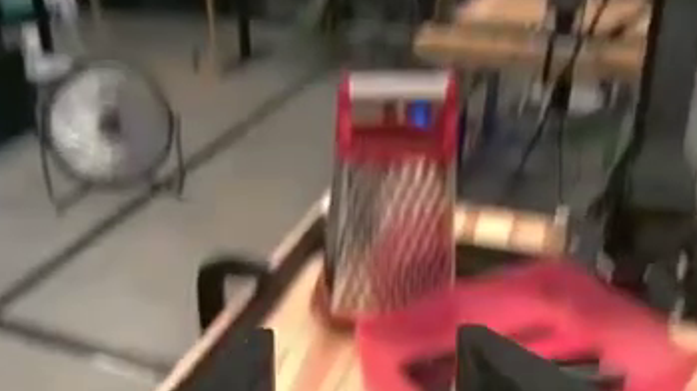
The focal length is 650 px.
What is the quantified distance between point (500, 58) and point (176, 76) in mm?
3427

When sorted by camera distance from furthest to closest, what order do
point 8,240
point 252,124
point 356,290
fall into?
point 252,124 → point 8,240 → point 356,290

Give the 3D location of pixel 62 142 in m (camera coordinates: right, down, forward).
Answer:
(-1.285, -0.237, 2.858)

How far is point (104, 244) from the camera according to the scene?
2.58m

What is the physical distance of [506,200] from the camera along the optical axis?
2.51m

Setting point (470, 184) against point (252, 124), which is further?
point (252, 124)

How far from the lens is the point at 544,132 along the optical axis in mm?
3229

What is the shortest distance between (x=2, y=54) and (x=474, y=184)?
260.2cm

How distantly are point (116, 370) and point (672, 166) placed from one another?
1.68m

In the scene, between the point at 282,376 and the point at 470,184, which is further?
the point at 470,184

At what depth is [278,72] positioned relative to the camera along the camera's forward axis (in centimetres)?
508.3

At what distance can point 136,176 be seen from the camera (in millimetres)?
2987

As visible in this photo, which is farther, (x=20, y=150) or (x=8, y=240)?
(x=20, y=150)

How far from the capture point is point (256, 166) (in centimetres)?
336.2

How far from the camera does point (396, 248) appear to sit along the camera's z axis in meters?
0.64

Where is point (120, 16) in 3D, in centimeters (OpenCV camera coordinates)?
(-193.1, -150.5, 548.0)

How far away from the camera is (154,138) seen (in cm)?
300.7

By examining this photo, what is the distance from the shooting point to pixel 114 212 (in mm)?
2855

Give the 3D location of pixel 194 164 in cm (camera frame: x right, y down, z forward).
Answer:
(-81.0, -15.9, 337.5)

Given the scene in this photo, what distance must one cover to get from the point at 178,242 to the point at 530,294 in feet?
6.92

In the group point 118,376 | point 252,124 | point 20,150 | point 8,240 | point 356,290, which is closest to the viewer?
point 356,290

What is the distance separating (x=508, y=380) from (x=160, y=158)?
3.08 metres

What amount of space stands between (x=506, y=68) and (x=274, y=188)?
1.47 meters
